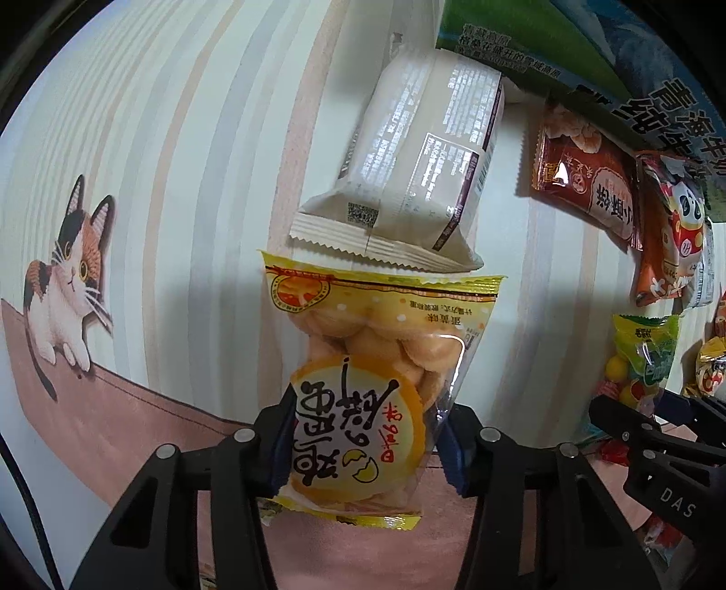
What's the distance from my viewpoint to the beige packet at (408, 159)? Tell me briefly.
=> From where the picture was taken, the beige packet at (408, 159) is about 0.091m away.
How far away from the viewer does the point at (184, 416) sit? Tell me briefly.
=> Looking through the camera, the point at (184, 416) is about 0.139m away.
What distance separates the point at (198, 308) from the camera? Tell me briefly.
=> The point at (198, 308) is at a depth of 0.127m.
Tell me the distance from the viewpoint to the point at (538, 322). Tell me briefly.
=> The point at (538, 322) appears at a camera distance of 0.125m.
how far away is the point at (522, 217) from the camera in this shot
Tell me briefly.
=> From where the picture was taken, the point at (522, 217) is about 0.117m away.
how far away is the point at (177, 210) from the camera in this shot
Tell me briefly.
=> Relative to the camera, the point at (177, 210) sits at a depth of 0.119m.
